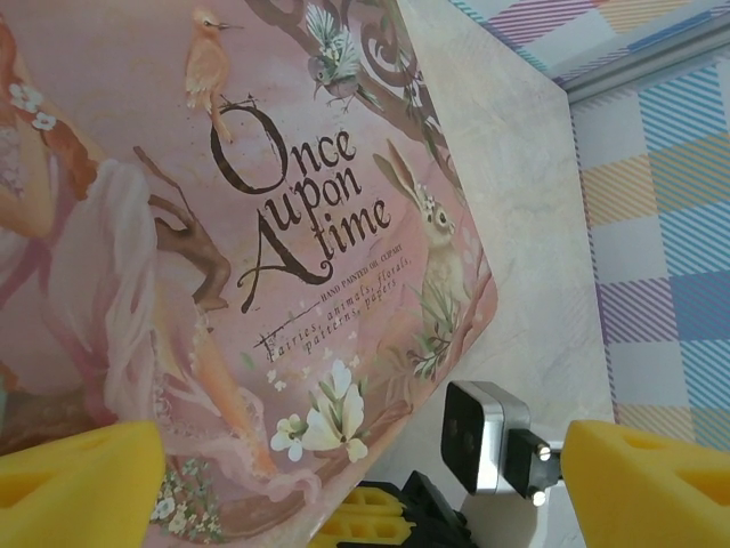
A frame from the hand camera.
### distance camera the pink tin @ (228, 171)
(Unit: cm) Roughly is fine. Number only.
12

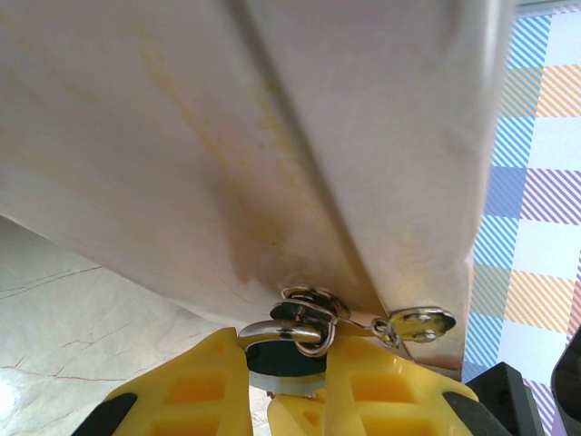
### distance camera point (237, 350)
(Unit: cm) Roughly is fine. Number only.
8

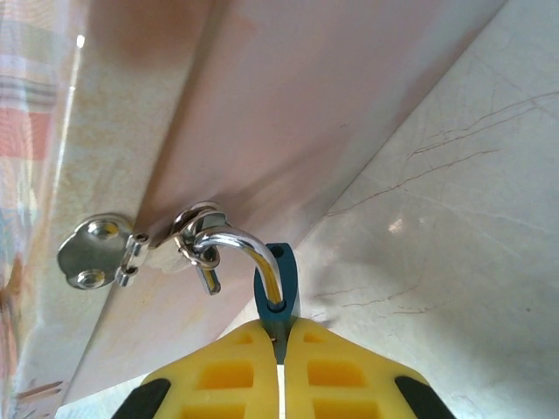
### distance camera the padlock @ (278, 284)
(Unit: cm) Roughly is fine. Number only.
8

